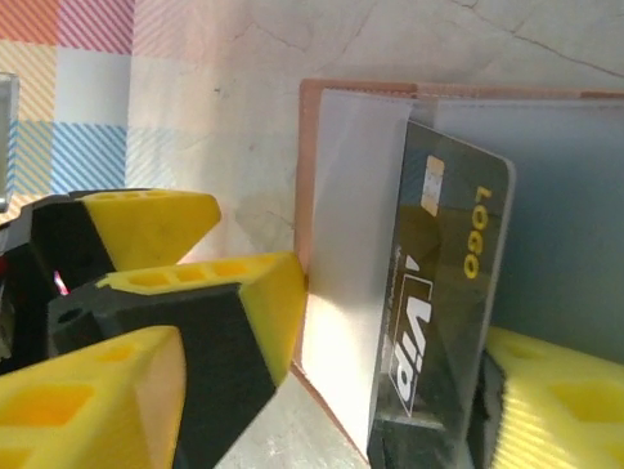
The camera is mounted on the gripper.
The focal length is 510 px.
Prompt: Taking the gripper as zero, is the brown wallet seen at (601, 199)'s sideways error toward the camera's left or right?
Response: Right.

Prompt: If the gripper shifted slightly right, as seen from its camera, would its distance to the brown wallet seen at (601, 199) become smaller or larger?
Response: Smaller.

Prompt: With col = int(2 * x / width), which index would the dark card seen at (453, 276) get, column 1 or column 0?
Response: Column 1.

